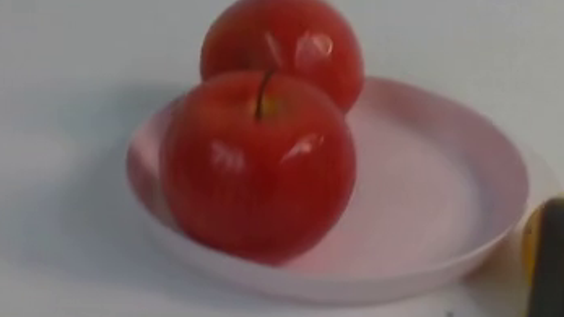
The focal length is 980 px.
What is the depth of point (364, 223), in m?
0.435
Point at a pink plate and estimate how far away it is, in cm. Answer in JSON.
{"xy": [442, 178], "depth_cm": 46.7}
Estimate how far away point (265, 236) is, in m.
0.382
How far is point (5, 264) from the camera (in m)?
0.416
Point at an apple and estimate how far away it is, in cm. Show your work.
Pixel: (257, 165)
Edges: (164, 136), (351, 192)
Size in pixels = √((351 − 164)² + (192 − 136)²) = 195 px
Actual size ≈ 7.8 cm
Depth = focal length × actual size ÷ size in pixels = 980 × 7.8 ÷ 195 = 39.2 cm
